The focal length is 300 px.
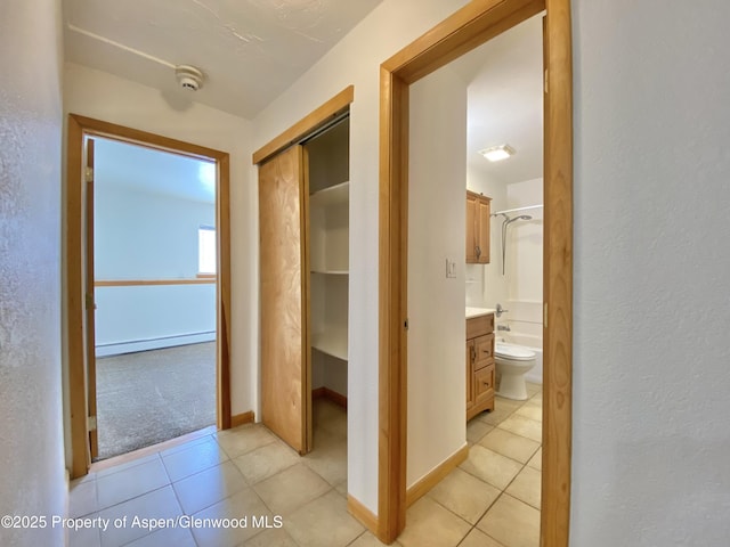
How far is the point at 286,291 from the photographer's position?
2070mm

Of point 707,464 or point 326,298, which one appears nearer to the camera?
point 707,464

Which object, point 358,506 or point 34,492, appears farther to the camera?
point 358,506

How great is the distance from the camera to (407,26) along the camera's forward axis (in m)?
1.25

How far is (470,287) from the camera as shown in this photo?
135 inches

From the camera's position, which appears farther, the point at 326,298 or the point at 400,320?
the point at 326,298

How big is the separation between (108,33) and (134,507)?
244 centimetres

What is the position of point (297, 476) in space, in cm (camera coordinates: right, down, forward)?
(-40, 120, 176)

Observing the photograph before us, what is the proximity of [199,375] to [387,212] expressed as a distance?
3.44 m

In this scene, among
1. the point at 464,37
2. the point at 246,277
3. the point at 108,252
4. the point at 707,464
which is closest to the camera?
the point at 707,464

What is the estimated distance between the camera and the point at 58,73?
1322mm

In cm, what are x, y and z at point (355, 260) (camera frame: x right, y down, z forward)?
(-5, -7, 148)

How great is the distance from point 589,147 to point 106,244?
5.81m

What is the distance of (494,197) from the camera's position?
395cm

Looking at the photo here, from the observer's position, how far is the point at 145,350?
4.73m

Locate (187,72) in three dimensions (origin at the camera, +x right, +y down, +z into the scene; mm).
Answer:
(-1060, -1203, 1788)

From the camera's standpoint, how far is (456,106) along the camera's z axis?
1.87 meters

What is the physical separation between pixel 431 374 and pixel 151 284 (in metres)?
5.02

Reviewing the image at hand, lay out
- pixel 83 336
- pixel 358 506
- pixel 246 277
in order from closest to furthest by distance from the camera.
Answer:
pixel 358 506, pixel 83 336, pixel 246 277

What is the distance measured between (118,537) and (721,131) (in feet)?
8.23

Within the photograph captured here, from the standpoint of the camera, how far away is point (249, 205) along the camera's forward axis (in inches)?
95.2

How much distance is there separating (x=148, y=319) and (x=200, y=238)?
5.26 feet

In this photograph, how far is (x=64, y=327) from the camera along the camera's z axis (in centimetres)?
169
